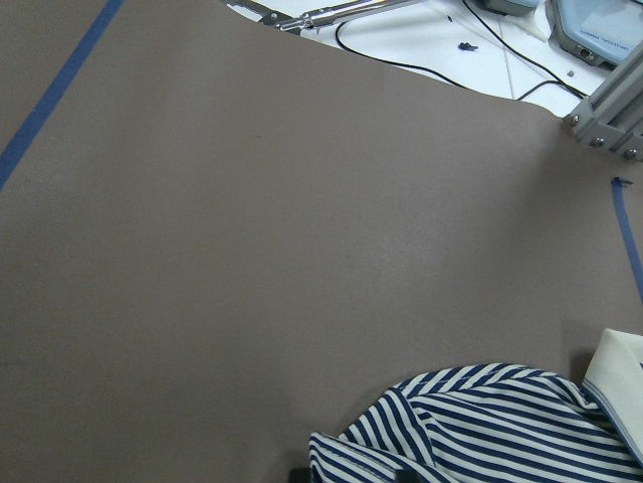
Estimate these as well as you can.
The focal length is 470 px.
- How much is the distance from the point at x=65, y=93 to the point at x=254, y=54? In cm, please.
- 13.0 centimetres
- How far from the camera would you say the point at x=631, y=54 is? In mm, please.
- 343 millimetres
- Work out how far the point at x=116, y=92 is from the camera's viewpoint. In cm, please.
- 28.7 centimetres
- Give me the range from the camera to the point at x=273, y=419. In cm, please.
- 21.2 centimetres
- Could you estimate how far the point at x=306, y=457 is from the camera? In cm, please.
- 20.7 centimetres
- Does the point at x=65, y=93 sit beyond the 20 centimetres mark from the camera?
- yes
